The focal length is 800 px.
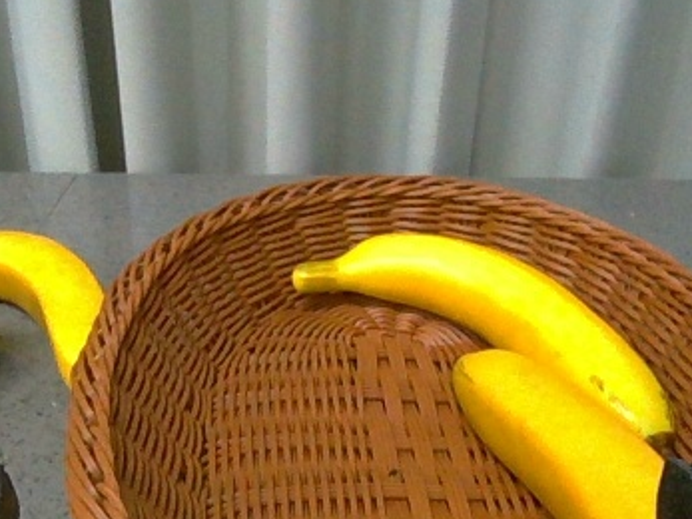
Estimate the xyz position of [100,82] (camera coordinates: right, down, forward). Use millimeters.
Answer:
(-192, -138, 612)

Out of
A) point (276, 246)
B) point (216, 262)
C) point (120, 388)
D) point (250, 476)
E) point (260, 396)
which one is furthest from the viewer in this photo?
point (276, 246)

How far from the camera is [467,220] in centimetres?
43.7

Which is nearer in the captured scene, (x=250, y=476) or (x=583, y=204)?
(x=250, y=476)

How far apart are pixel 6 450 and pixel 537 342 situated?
0.776ft

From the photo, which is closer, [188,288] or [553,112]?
[188,288]

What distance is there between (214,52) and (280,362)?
0.336m

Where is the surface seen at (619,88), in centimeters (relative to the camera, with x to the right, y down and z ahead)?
(21.0, -13.2, 65.5)

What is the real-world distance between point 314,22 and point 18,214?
259mm

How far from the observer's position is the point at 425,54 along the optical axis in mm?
618

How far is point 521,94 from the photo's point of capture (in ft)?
2.177

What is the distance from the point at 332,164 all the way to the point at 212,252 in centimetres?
29.7

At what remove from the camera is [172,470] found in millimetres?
291

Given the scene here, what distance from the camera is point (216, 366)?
1.215 feet

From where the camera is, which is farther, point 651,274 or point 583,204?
point 583,204

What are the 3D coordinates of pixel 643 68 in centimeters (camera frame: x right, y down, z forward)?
(22.7, -14.6, 65.2)

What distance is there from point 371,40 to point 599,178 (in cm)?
21.7

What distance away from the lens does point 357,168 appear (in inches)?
26.88

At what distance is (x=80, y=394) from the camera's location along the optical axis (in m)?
0.267

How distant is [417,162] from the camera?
666mm

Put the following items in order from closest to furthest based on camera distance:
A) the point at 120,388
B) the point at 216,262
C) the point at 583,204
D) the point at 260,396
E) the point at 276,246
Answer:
1. the point at 120,388
2. the point at 260,396
3. the point at 216,262
4. the point at 276,246
5. the point at 583,204

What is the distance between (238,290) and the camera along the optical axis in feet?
1.327

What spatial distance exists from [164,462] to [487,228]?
222 millimetres
